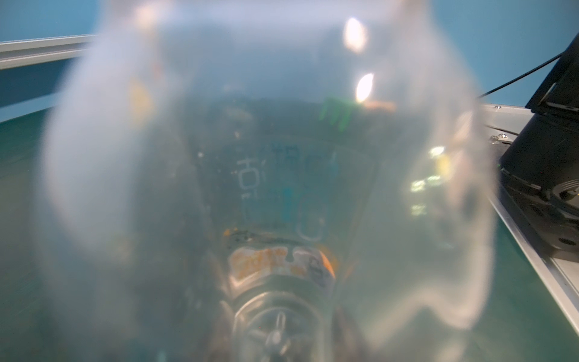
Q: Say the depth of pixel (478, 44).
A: 38 centimetres
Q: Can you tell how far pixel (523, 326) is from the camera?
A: 12 centimetres
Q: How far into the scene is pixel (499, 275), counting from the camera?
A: 15 centimetres
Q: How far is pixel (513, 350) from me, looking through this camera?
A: 12 centimetres
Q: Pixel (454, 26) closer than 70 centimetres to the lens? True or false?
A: True
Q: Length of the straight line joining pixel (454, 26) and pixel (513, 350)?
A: 47 centimetres
